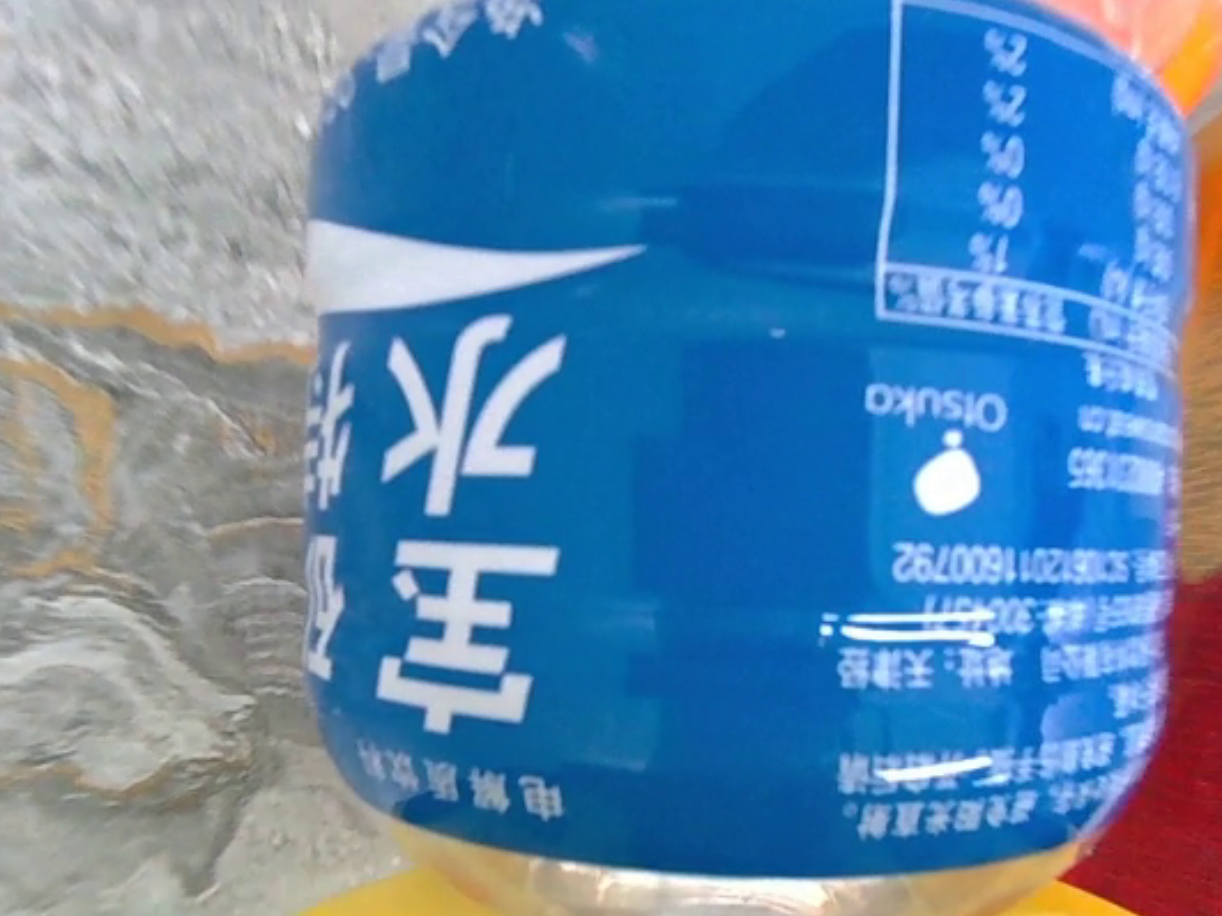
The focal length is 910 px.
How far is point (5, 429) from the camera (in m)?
0.100
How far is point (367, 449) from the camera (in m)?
0.062
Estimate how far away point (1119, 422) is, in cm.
6.2
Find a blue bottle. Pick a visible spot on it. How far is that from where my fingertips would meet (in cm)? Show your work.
Where the fingertips would meet: at (709, 888), depth ~ 9.3 cm
Blue bottle: at (732, 456), depth ~ 5.2 cm
Forward = object depth - fingertip depth = 5.2 - 9.3 = -4.1 cm
Right of the fingertips ~ 0.1 cm
Down from the fingertips ~ -4.0 cm
Straight-line distance = sqrt(forward**2 + right**2 + down**2) = sqrt((-4.1)**2 + 0.1**2 + (-4.0)**2) = 5.7 cm
